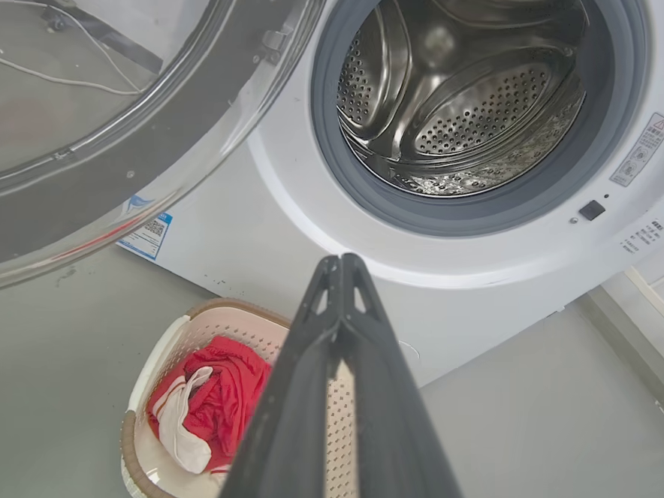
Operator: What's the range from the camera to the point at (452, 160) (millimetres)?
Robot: It's 792 mm away.
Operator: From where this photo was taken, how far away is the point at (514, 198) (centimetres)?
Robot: Somewhere near 46.4 cm.
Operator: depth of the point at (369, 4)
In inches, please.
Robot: Roughly 13.7 in.
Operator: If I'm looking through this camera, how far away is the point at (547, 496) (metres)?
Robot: Estimated at 0.775 m.
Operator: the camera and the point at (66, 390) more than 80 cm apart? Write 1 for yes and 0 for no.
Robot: 0
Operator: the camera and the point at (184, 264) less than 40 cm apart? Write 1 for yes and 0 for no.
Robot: 0
